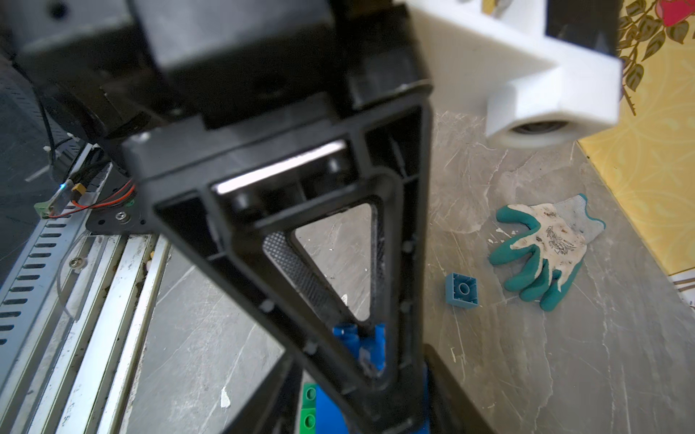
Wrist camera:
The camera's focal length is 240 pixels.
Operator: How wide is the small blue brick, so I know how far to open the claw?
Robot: 39 mm
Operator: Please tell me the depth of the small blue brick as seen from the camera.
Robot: 301 mm
